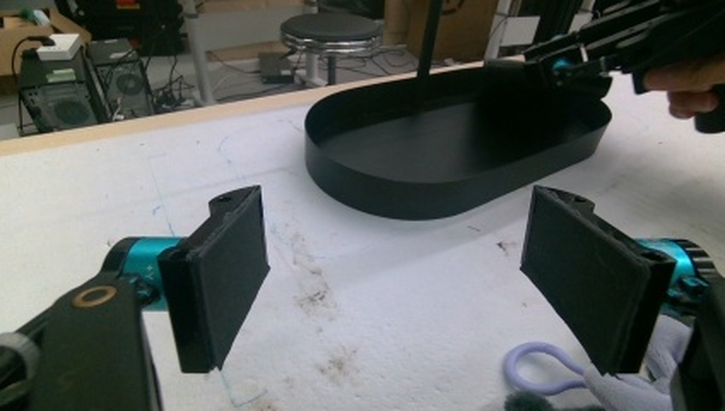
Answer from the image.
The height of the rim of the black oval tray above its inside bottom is 2.9 cm.
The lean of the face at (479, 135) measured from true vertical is 89 degrees.
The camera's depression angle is 38 degrees.
